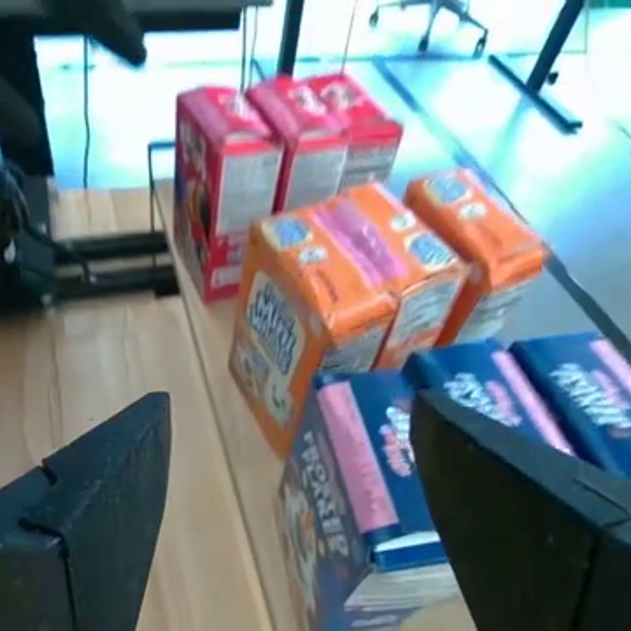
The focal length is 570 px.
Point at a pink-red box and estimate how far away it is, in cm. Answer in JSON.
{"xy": [226, 146], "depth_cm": 31.8}
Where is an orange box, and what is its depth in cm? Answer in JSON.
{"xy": [503, 251], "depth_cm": 27.5}
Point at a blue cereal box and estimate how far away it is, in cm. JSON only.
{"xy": [628, 437], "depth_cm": 20.9}
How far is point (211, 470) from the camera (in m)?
0.478
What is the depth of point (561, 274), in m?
2.049
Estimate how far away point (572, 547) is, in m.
0.061
